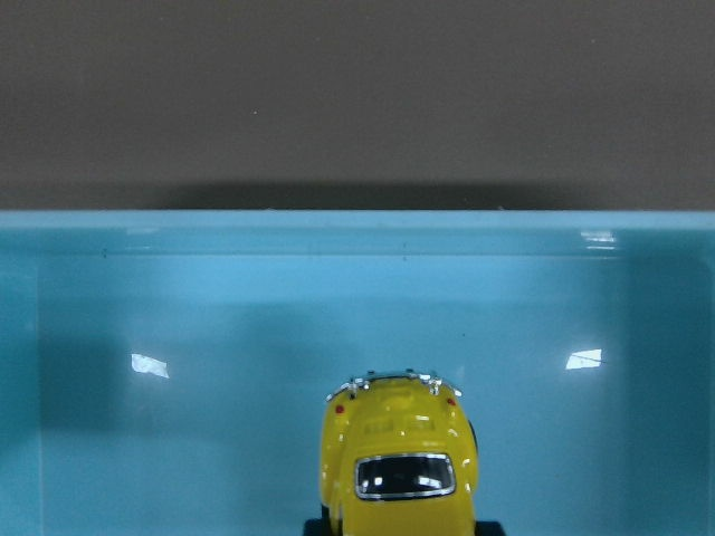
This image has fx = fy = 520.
**Need the farther of the car at pixel x=399, y=459 and the surface at x=460, y=296 from the camera.**
The surface at x=460, y=296.

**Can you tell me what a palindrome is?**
It's a word or phrase that reads the same forwards and backwards, such as 'level'.

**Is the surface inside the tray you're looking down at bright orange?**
No, it's blue.

**Between the car at pixel x=399, y=459 and the surface at x=460, y=296, how far is it?**
About 10.9 centimeters.

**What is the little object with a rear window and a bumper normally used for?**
It's a toy for playing with or putting on display.

**Find the distance between the surface at x=530, y=430 and the camera.**
About 23.7 centimeters.

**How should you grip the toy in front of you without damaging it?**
Close the gripper gently on both sides of its body, keeping clear of the thin bumper.

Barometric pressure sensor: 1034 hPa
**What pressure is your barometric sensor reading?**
The barometric sensor reads 1034 hPa.

